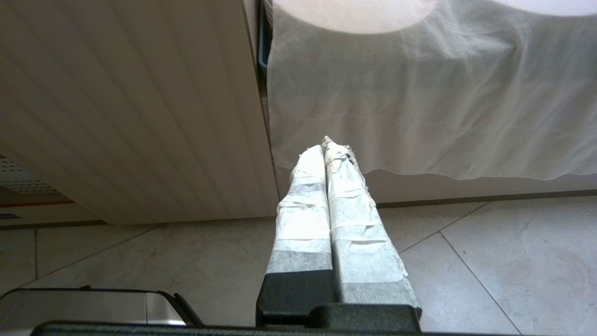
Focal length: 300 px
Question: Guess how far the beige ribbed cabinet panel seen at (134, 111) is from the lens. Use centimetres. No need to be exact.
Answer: 39

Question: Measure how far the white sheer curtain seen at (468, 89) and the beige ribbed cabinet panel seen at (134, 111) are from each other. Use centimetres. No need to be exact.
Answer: 45

